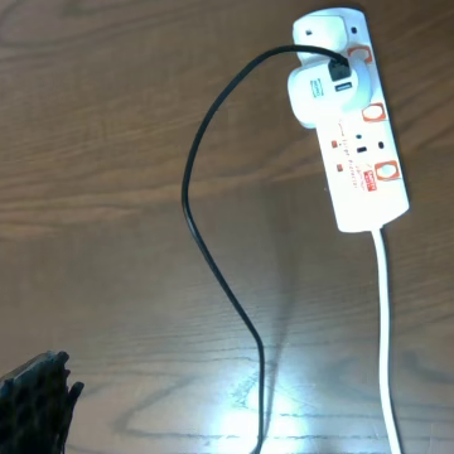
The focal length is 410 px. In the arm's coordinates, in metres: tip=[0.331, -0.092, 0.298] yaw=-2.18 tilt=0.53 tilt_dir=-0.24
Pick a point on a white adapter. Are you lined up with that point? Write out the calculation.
White adapter: at (336, 93)
Spot straight below the gripper: (321, 280)
Error right in the image ≈ 0.015 m
Error up in the image ≈ 0.160 m
Image right, in the arm's axes = (cos(yaw), sin(yaw)) = (cos(-2.18), sin(-2.18)) = (-0.572, -0.820)
Image up, in the arm's axes = (-sin(yaw), cos(yaw)) = (0.820, -0.572)
Move = error right × image right + error up × image up = 0.015 × (-0.572, -0.820) + 0.160 × (0.820, -0.572) = (0.123, -0.104) m
Target = tip + move = (0.331, -0.092) + (0.123, -0.104) = (0.454, -0.196) m
Distance to move = √(0.123² + (-0.104)²) = 0.161 m
Lined up (within 0.02 m)? 0.161 ≥ 0.02, so no
